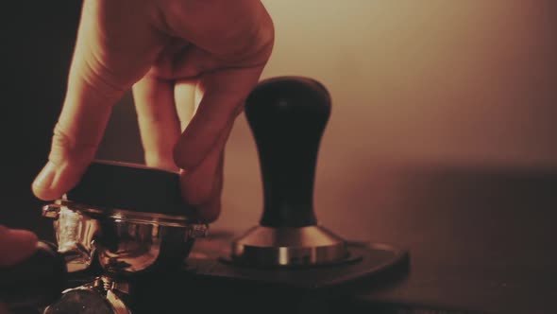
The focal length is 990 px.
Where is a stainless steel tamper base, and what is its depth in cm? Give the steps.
Pixel: (289, 247)
Edges: (231, 248), (346, 247)
Apparent span = √((346 − 231)² + (248 − 247)²) = 115 px
Physical span ≈ 5.8 cm
Depth = focal length × physical span ÷ apparent span = 990 × 5.8 ÷ 115 = 49.9 cm
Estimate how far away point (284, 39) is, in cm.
66.9
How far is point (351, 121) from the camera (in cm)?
65.1
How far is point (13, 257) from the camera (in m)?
0.38
